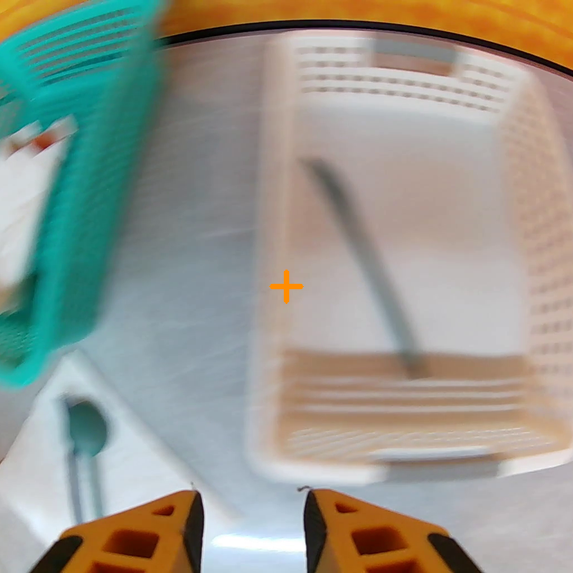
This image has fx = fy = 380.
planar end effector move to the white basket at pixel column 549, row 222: 22.2 centimeters right, 4.9 centimeters up
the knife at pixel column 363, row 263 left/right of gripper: right
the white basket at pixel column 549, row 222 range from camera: 19.9 centimeters
